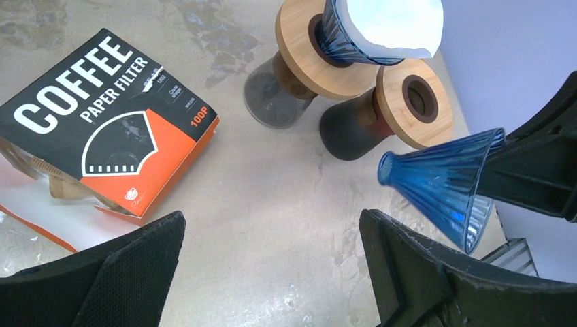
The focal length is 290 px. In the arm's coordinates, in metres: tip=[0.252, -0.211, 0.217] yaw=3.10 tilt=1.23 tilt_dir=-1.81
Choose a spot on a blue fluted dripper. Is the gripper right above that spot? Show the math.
Blue fluted dripper: at (433, 174)
Where the gripper would land: (195, 242)
Gap right in the picture ≈ 0.122 m
Gap up in the picture ≈ 0.039 m
Picture right, in the arm's axes = (cos(yaw), sin(yaw)) = (cos(3.10), sin(3.10)) = (-0.999, 0.042)
Picture up, in the arm's axes = (-sin(yaw), cos(yaw)) = (-0.042, -0.999)
Move = gap right · picture right + gap up · picture up = 0.122 · (-0.999, 0.042) + 0.039 · (-0.042, -0.999) = (-0.124, -0.034) m
Target = tip + move = (0.252, -0.211) + (-0.124, -0.034) = (0.128, -0.245) m
Distance to move = √((-0.124)² + (-0.034)²) = 0.129 m
Lined up (within 0.02 m)? 0.129 ≥ 0.02, so no
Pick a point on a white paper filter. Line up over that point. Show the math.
White paper filter: at (393, 27)
Where the gripper would land: (195, 242)
Gap right in the picture ≈ 0.082 m
Gap up in the picture ≈ 0.142 m
Picture right, in the arm's axes = (cos(yaw), sin(yaw)) = (cos(3.10), sin(3.10)) = (-0.999, 0.042)
Picture up, in the arm's axes = (-sin(yaw), cos(yaw)) = (-0.042, -0.999)
Move = gap right · picture right + gap up · picture up = 0.082 · (-0.999, 0.042) + 0.142 · (-0.042, -0.999) = (-0.088, -0.138) m
Target = tip + move = (0.252, -0.211) + (-0.088, -0.138) = (0.164, -0.349) m
Distance to move = √((-0.088)² + (-0.138)²) = 0.164 m
Lined up before the move (within 0.02 m)? 0.164 ≥ 0.02, so no
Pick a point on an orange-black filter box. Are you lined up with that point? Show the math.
Orange-black filter box: at (107, 126)
Where the gripper would land: (195, 242)
Gap right in the picture ≈ -0.097 m
Gap up in the picture ≈ 0.090 m
Picture right, in the arm's axes = (cos(yaw), sin(yaw)) = (cos(3.10), sin(3.10)) = (-0.999, 0.042)
Picture up, in the arm's axes = (-sin(yaw), cos(yaw)) = (-0.042, -0.999)
Move = gap right · picture right + gap up · picture up = -0.097 · (-0.999, 0.042) + 0.090 · (-0.042, -0.999) = (0.093, -0.094) m
Target = tip + move = (0.252, -0.211) + (0.093, -0.094) = (0.345, -0.305) m
Distance to move = √(0.093² + (-0.094)²) = 0.132 m
Lined up (within 0.02 m)? 0.132 ≥ 0.02, so no
